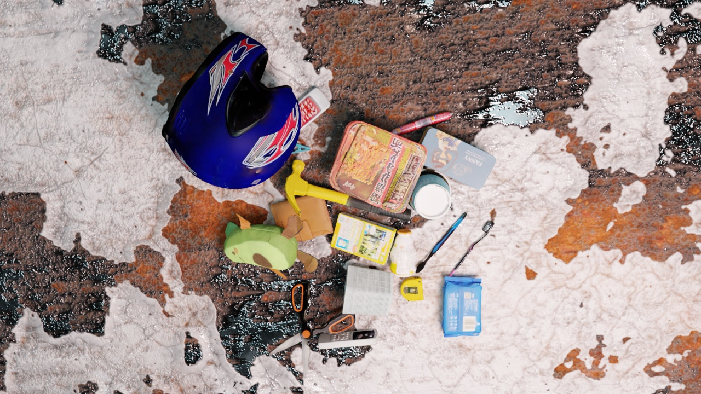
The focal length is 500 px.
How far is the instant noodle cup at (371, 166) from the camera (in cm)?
111.3
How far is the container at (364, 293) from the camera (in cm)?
119.1
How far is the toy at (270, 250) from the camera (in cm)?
117.2
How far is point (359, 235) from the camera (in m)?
1.17
